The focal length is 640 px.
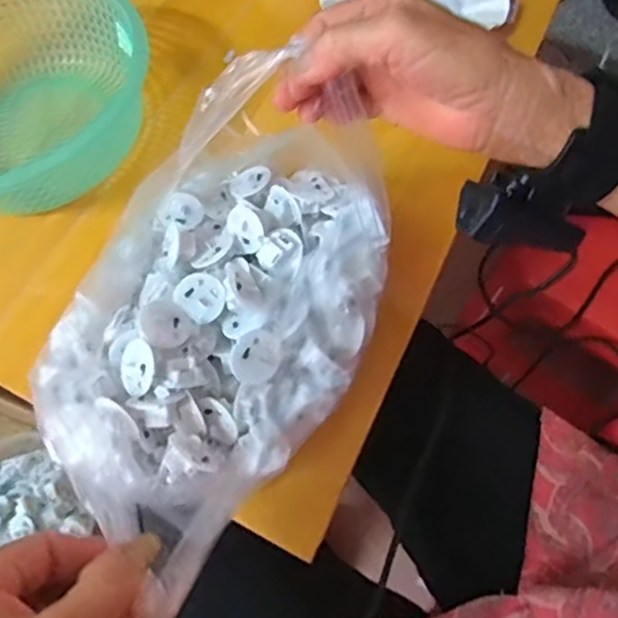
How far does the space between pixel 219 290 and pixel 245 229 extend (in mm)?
46

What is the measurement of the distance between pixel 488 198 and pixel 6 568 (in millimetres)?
277

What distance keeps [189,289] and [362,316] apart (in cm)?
11.4

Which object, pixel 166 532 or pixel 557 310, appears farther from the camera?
pixel 557 310

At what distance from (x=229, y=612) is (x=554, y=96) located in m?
0.388

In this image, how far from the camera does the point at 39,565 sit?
0.300 metres

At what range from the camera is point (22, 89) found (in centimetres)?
60.5

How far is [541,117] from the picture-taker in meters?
0.291

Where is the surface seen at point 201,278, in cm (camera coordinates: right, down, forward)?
(-7.0, -2.3, 42.5)

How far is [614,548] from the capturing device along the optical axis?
46.7cm

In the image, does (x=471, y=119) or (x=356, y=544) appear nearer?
(x=471, y=119)

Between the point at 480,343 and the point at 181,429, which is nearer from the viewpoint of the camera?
the point at 181,429

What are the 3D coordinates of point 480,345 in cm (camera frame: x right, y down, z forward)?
(24.4, 4.5, 91.2)

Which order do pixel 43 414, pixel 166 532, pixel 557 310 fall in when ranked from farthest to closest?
1. pixel 557 310
2. pixel 43 414
3. pixel 166 532

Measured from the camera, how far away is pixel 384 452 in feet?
1.903

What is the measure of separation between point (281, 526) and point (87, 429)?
0.485ft

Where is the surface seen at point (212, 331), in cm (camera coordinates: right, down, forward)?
(-6.2, 1.1, 42.8)

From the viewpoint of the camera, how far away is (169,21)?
63.8 centimetres

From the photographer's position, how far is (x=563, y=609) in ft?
1.337

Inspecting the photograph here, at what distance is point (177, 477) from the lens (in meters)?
0.377

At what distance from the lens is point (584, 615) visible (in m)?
0.401

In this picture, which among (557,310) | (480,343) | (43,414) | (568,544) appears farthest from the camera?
(480,343)

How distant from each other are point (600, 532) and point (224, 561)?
26.7 centimetres
